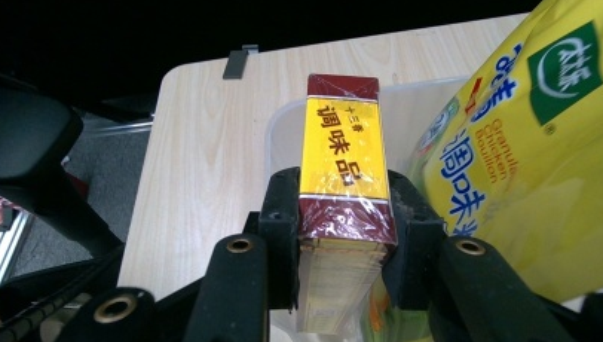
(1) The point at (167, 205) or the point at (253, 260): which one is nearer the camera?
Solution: The point at (253, 260).
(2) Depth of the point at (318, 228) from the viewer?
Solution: 7.7 cm.
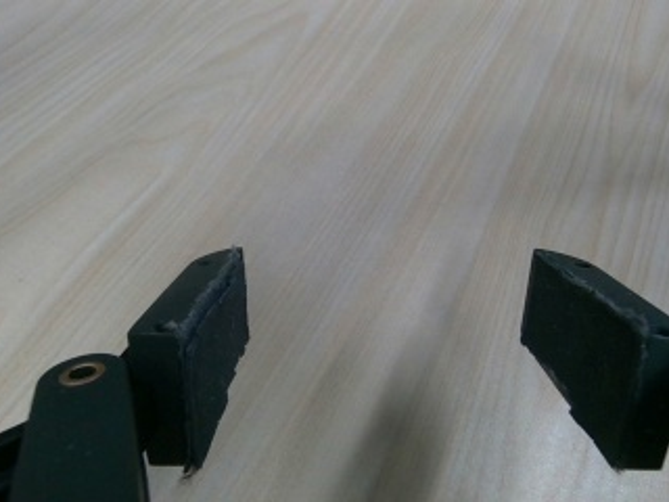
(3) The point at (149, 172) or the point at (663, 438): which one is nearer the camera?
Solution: The point at (663, 438).
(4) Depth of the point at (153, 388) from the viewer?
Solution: 6.9 cm.
